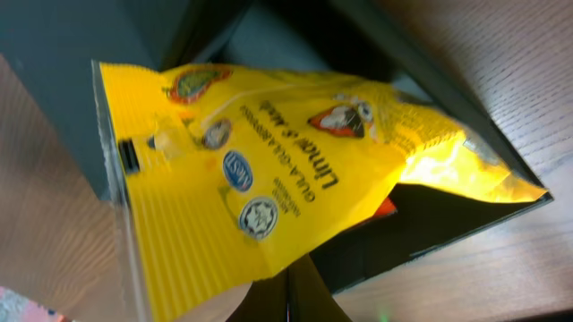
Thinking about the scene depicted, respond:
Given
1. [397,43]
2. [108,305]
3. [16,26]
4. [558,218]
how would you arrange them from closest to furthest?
[397,43]
[16,26]
[558,218]
[108,305]

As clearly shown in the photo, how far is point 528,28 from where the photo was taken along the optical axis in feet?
0.544

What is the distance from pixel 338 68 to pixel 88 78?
158 millimetres

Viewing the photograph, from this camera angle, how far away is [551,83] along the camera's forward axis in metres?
0.180

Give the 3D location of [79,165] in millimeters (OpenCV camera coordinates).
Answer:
(-147, 4, 206)

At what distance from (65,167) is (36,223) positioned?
0.529 feet

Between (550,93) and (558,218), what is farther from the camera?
(558,218)

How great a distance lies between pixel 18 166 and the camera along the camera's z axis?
0.339 meters

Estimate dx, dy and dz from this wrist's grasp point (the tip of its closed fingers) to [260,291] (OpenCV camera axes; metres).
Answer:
(-0.005, -0.005, -0.028)

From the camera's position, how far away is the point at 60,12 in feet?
0.563

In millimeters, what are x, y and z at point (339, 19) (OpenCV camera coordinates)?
(35, -87, 179)

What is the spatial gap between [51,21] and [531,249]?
0.416 m

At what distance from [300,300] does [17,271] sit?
0.701m

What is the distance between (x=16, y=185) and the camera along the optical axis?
0.364 meters

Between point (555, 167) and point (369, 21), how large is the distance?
0.178m

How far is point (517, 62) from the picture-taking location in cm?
17.7

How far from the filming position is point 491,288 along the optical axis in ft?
1.010

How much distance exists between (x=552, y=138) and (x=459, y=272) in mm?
168

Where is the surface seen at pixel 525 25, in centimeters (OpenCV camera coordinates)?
(13.9, -7.7, 16.5)

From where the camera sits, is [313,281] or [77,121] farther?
[77,121]

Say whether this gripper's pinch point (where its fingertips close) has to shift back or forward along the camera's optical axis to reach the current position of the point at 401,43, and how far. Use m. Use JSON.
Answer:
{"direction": "forward", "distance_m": 0.087}

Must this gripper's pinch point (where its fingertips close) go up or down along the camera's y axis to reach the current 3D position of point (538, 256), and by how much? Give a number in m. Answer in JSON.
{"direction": "down", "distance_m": 0.055}

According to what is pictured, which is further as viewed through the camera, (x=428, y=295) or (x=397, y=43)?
(x=428, y=295)

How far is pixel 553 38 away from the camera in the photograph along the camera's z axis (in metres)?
0.166

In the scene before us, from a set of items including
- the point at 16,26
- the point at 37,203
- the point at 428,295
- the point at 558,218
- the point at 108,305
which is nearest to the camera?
the point at 16,26

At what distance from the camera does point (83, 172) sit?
0.674 feet

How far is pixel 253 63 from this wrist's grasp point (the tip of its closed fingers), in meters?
0.155
